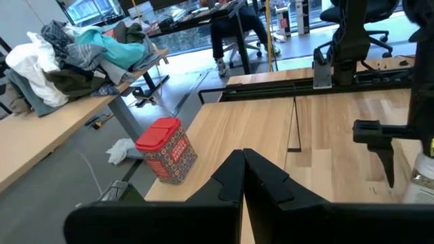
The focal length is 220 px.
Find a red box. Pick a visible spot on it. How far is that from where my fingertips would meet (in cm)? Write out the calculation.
Where the fingertips would meet: pixel (239, 163), depth ~ 11.0 cm
Red box: pixel (166, 150), depth ~ 30.3 cm
Forward = object depth - fingertip depth = 30.3 - 11.0 = 19.3 cm
Right of the fingertips ~ -8.2 cm
Down from the fingertips ~ 1.7 cm
Total distance = sqrt(forward**2 + right**2 + down**2) = sqrt(19.3**2 + (-8.2)**2 + 1.7**2) = 21.0 cm
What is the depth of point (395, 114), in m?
0.516
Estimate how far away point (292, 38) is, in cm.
318.8
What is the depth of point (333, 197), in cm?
40.1
